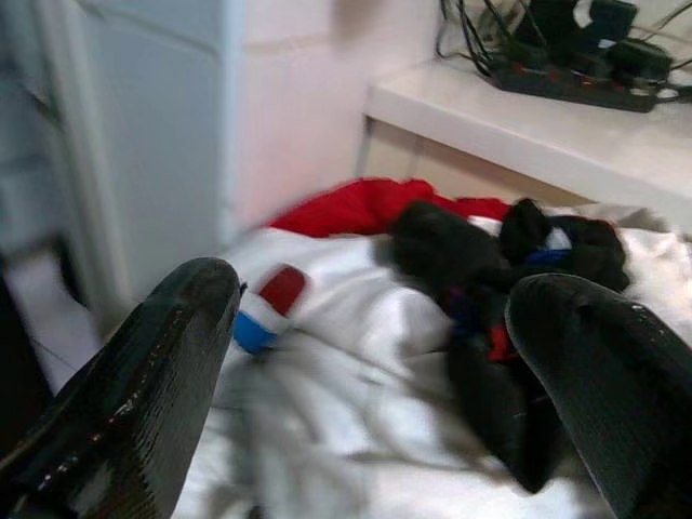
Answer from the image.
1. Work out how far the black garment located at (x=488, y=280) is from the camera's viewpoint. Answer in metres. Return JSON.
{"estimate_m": 0.196}
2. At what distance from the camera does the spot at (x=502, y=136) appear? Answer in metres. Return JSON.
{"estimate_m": 0.435}
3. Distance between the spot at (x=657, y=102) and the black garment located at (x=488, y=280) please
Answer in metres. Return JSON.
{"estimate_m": 0.691}
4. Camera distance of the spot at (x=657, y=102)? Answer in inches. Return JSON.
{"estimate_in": 26.8}
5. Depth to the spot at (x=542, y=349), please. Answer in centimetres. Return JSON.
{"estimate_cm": 9.1}
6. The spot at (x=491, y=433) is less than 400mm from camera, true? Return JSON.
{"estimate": true}
